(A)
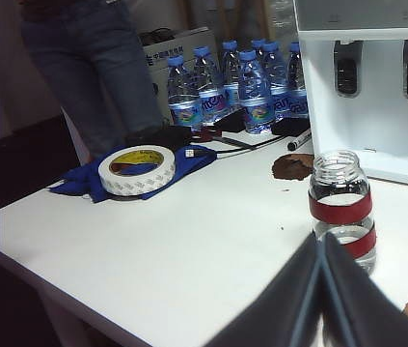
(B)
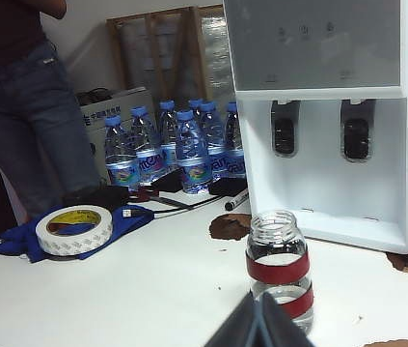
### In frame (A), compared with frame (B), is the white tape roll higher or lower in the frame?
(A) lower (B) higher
B

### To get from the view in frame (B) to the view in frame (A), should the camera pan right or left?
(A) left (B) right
A

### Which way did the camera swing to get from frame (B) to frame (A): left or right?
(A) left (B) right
A

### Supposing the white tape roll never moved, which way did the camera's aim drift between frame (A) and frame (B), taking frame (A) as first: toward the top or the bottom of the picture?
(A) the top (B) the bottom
A

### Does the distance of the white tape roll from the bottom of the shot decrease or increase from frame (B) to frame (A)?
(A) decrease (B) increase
B

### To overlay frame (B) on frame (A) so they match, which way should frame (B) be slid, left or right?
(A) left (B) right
B

